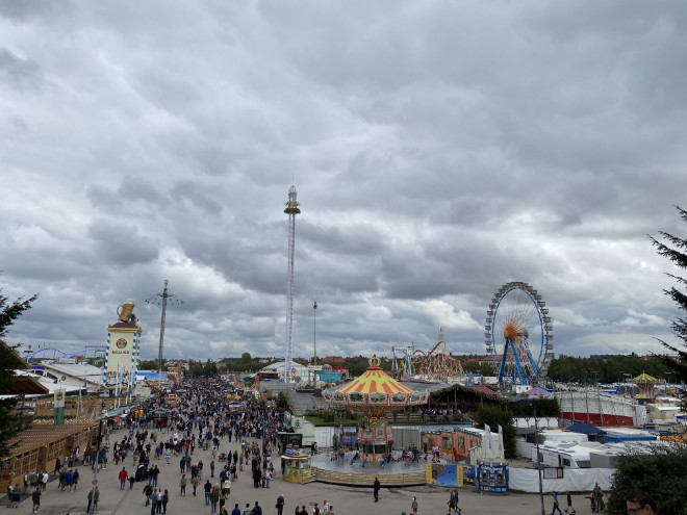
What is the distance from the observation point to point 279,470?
2642cm

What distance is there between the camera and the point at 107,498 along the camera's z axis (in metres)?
19.1

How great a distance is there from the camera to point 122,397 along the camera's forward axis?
49531 mm

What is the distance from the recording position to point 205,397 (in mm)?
62344

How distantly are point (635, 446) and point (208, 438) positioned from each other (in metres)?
25.2

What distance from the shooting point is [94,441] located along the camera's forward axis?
3144 centimetres

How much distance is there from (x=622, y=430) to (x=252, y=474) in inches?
971

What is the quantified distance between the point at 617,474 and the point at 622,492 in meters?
0.86

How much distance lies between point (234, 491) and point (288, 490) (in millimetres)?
2447

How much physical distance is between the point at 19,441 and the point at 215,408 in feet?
102

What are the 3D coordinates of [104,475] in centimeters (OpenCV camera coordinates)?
(-1153, 1055, 2341)

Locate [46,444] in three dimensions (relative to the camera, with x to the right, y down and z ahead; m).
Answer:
(-13.56, 8.55, 22.12)

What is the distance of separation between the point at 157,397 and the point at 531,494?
5174cm

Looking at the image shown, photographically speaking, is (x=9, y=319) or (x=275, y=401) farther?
(x=275, y=401)

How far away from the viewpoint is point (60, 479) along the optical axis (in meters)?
20.4

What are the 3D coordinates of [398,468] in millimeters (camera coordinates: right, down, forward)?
(2935, 11349, 26047)

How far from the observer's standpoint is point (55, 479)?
75.6 ft

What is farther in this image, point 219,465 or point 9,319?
point 219,465

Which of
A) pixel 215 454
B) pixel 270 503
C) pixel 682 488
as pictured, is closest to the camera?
pixel 682 488

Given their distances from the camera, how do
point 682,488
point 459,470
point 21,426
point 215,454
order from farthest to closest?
point 215,454, point 459,470, point 21,426, point 682,488

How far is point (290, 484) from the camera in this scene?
23.4 m

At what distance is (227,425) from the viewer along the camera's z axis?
133 ft

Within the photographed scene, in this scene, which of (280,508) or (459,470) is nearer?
(280,508)
